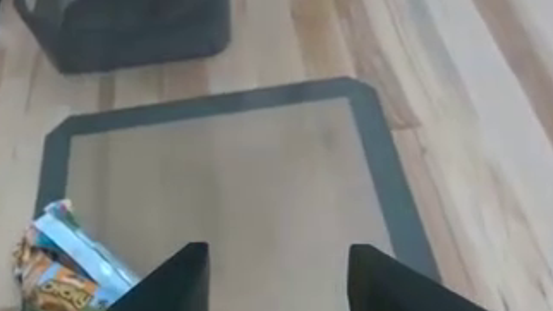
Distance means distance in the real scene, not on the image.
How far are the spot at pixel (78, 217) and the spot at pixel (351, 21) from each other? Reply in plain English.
In the real scene, the spot at pixel (78, 217) and the spot at pixel (351, 21) are separated by 31.9cm, point to point.

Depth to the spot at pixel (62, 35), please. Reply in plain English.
Looking through the camera, the spot at pixel (62, 35) is about 50.3cm away.

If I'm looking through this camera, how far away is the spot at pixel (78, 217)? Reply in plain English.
Seen from the camera, the spot at pixel (78, 217) lies at a depth of 43.2cm.

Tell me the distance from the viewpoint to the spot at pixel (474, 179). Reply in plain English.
The spot at pixel (474, 179) has a depth from the camera of 43.8cm.

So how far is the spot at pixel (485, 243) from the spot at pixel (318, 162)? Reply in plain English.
Between the spot at pixel (485, 243) and the spot at pixel (318, 162), the distance is 13.6cm.

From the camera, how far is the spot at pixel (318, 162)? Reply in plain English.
In this image, the depth of the spot at pixel (318, 162) is roughly 45.5cm.

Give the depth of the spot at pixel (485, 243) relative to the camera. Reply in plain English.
The distance from the camera to the spot at pixel (485, 243) is 40.5cm.

